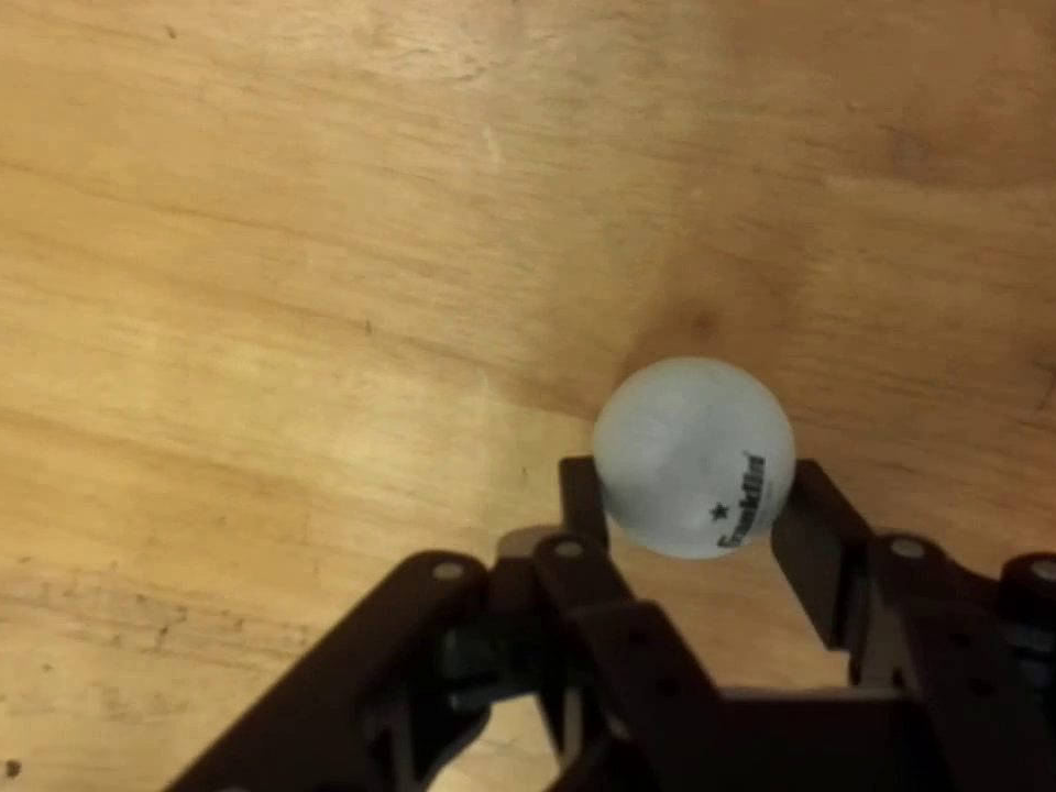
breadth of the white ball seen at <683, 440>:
4 cm
